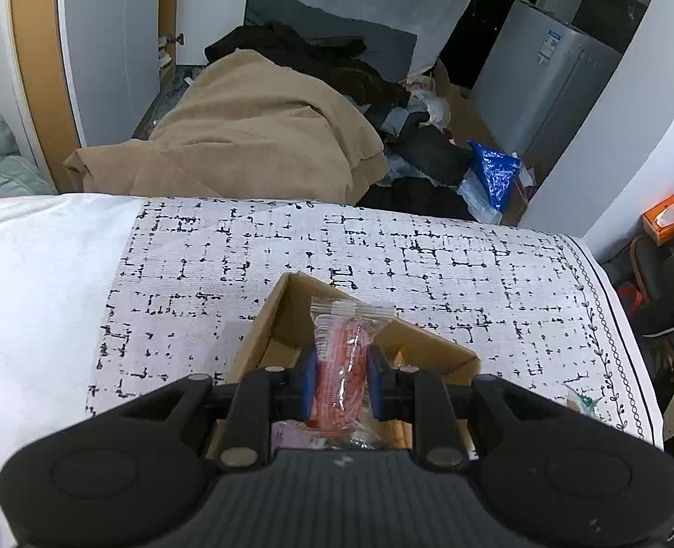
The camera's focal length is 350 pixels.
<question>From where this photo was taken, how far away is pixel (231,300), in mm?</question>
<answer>316 millimeters.</answer>
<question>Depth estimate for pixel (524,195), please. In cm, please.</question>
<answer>100.6 centimeters.</answer>
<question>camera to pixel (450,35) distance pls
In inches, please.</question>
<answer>57.0 inches.</answer>
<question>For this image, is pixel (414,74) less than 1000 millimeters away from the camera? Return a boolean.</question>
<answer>False</answer>
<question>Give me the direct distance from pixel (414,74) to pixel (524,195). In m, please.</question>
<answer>1.029 meters.</answer>
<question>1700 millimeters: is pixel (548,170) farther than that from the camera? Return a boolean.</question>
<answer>False</answer>
